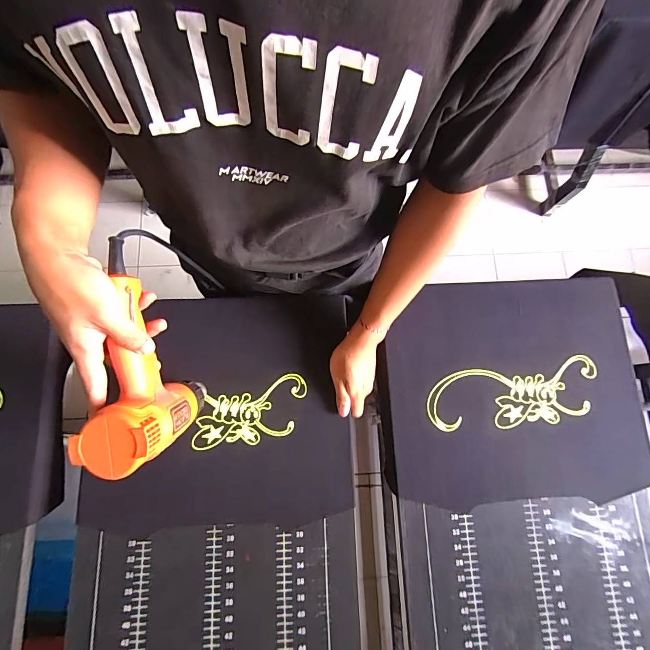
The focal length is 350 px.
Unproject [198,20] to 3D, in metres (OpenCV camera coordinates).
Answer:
(-0.071, -0.171, 0.195)

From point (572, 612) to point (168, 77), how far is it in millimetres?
772

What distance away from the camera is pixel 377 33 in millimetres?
197

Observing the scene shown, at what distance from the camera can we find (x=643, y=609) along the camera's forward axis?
49.5 cm

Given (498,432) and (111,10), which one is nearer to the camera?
(111,10)

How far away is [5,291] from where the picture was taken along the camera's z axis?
1557mm

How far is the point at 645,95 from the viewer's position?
0.92 metres

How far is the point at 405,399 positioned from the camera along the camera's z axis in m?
0.55

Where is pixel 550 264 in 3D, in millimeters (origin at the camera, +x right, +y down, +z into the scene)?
(1091, -294, 1680)

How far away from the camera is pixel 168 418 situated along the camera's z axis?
1.162 ft

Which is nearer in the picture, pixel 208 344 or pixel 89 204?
pixel 89 204

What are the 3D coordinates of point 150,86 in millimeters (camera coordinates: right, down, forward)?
(-115, -157, 228)

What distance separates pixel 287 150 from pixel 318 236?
14.0 cm

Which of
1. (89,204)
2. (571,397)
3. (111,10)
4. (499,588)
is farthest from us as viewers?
(571,397)

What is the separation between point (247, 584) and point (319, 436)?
0.741 feet

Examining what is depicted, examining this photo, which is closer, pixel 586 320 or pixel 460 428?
pixel 460 428

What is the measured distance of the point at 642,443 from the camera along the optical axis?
554mm

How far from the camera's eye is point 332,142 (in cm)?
25.7

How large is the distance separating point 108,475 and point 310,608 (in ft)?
1.19

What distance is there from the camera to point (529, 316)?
2.001ft

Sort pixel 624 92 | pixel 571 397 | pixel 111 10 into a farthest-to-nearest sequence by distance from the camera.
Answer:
pixel 624 92 → pixel 571 397 → pixel 111 10

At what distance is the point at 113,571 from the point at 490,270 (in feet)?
5.45
